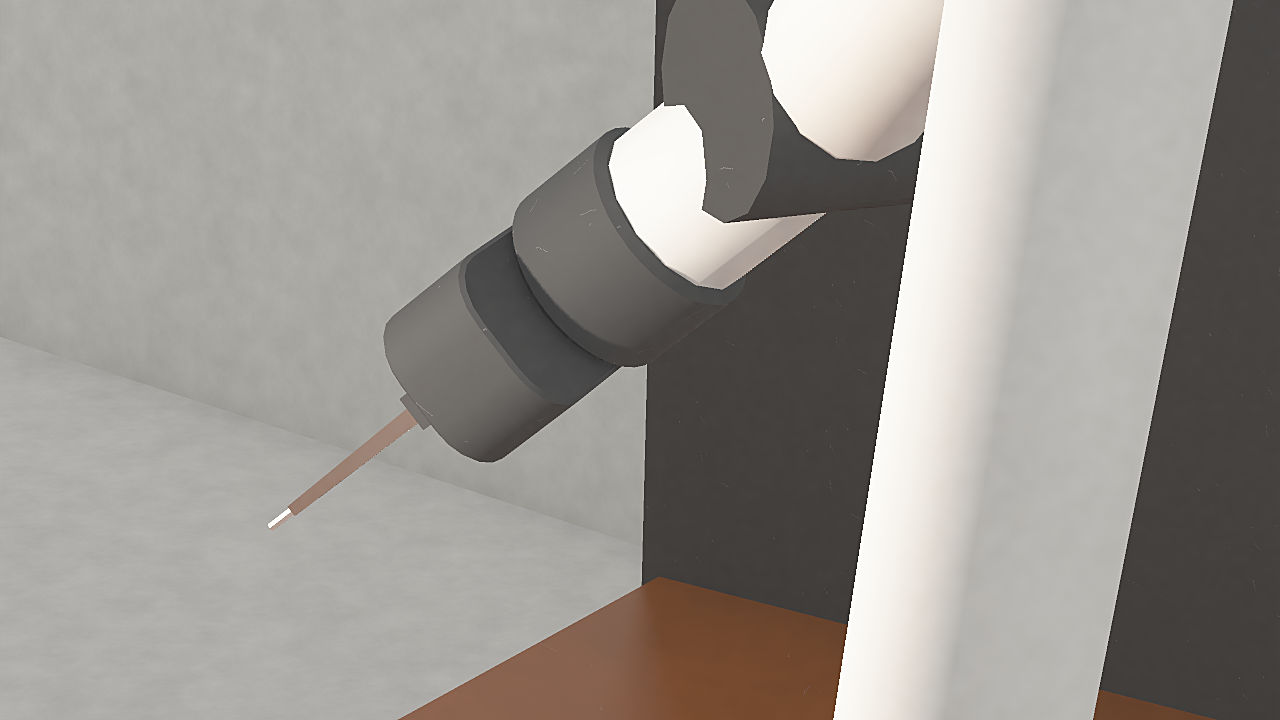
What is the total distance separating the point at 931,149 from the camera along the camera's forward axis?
2.405 feet

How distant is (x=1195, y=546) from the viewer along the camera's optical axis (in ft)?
6.35

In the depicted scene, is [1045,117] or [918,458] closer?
[1045,117]

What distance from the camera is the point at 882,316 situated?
2007mm

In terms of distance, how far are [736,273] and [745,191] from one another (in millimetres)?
56

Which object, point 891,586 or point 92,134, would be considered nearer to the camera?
point 891,586

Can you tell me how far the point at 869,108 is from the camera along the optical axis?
979 mm

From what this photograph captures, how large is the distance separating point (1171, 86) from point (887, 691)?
15.4cm

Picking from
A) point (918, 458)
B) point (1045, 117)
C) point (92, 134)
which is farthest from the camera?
point (92, 134)

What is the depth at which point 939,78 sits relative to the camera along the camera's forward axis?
727mm

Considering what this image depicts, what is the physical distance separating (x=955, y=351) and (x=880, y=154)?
30.8 centimetres

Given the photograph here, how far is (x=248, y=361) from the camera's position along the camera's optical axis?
16.972 feet

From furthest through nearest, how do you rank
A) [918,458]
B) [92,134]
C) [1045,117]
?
[92,134]
[918,458]
[1045,117]

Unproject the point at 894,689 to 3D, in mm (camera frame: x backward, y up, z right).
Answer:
(-778, -71, 55)

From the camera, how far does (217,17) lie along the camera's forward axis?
505.4 centimetres

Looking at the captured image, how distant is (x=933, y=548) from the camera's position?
758 mm

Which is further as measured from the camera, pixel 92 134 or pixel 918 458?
pixel 92 134

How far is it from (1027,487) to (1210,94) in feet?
0.30

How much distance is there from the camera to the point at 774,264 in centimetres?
203.8

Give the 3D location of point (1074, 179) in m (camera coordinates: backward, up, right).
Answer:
(-0.712, 0.036, 0.086)

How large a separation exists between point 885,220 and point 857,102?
1.01 meters

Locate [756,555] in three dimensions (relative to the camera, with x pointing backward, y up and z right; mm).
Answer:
(-2095, -114, 68)

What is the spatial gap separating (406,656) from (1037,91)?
12.142 ft
